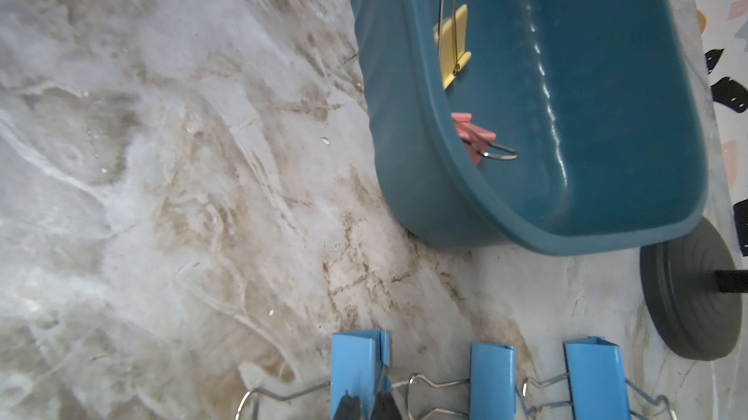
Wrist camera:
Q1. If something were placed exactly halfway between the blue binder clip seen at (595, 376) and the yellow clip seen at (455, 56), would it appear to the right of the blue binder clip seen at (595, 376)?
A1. no

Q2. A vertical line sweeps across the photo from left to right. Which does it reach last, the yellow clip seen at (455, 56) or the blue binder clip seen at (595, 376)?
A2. the blue binder clip

